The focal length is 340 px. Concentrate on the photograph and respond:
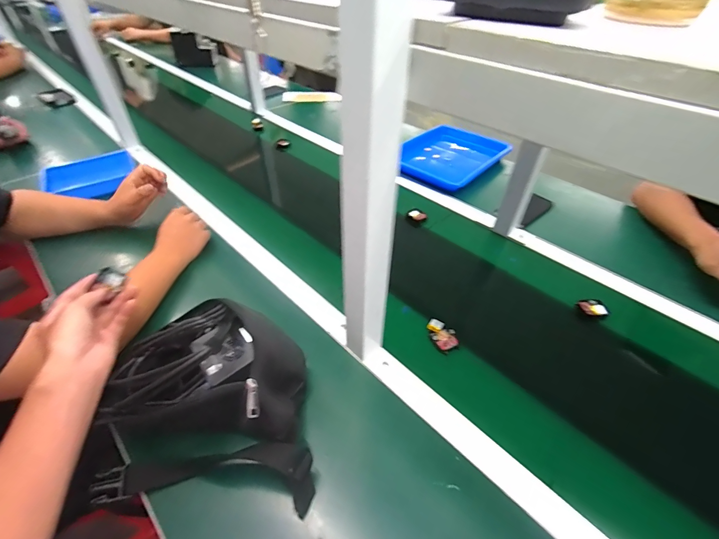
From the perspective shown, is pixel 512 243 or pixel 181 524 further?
pixel 512 243

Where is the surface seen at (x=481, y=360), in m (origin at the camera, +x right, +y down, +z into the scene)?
(0.302, 0.225, 0.852)

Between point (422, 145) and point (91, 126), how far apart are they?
1.19 m

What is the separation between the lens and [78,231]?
0.72 m

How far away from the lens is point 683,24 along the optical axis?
250 mm

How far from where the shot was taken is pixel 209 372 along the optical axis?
39.9cm

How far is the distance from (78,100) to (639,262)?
6.011 ft

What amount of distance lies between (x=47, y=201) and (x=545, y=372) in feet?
3.50

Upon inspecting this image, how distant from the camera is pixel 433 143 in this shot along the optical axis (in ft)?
3.47

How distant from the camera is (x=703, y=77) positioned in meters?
0.17

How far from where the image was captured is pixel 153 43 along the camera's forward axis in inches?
76.44

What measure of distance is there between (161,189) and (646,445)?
111.6cm

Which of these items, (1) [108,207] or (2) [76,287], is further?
(1) [108,207]

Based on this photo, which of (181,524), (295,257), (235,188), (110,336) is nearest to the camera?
(181,524)

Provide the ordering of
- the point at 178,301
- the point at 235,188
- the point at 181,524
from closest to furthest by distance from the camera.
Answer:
the point at 181,524
the point at 178,301
the point at 235,188

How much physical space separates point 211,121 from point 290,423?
7.646 feet

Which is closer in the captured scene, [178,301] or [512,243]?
[178,301]

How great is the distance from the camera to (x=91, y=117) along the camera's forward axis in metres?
1.25

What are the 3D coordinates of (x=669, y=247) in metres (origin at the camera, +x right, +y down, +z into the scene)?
(0.680, -0.049, 0.757)

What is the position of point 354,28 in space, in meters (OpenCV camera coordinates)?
(-0.003, -0.171, 0.244)

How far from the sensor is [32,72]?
1500 millimetres

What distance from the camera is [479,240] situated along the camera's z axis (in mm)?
778

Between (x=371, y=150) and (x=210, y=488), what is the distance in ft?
1.38
